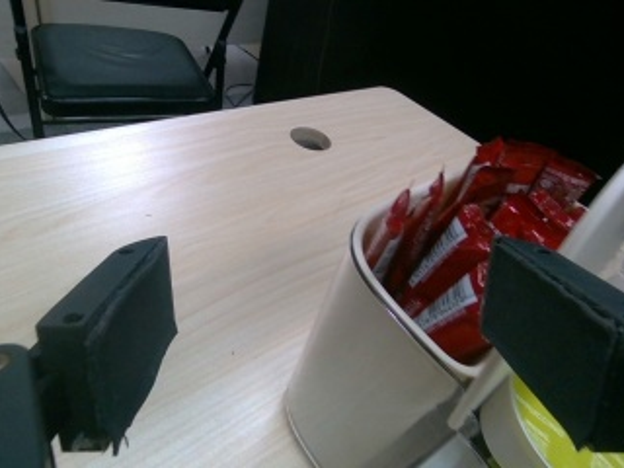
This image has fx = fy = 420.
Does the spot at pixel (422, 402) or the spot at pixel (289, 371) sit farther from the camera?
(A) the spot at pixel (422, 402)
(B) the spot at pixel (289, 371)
B
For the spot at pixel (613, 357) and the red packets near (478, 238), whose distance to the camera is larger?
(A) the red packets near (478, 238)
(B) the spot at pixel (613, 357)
A
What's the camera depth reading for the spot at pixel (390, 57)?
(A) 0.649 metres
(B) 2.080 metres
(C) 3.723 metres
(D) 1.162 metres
D
